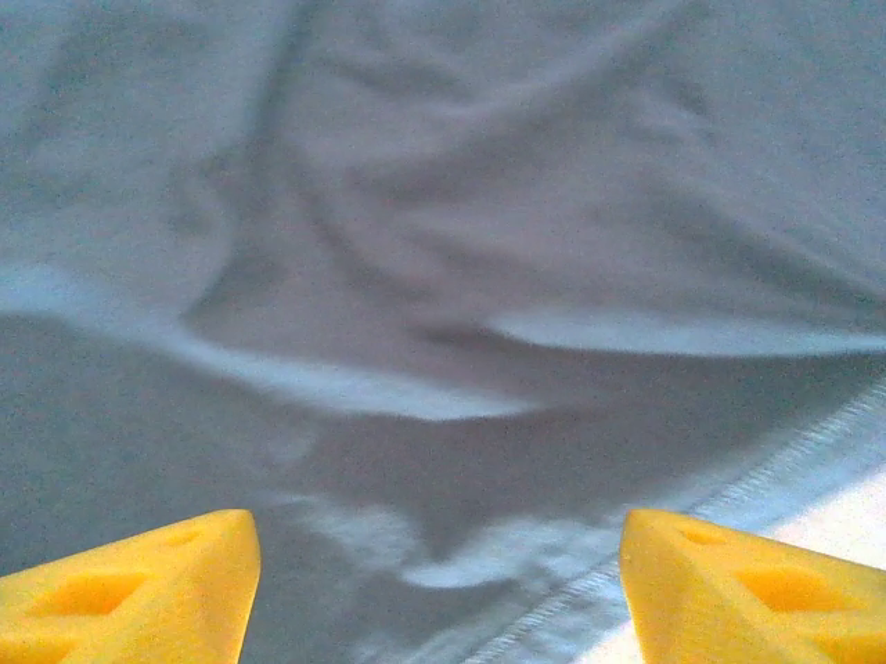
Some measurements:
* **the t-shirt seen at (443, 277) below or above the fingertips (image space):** above
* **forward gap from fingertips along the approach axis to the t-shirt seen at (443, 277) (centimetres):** 11
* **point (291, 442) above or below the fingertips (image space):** above
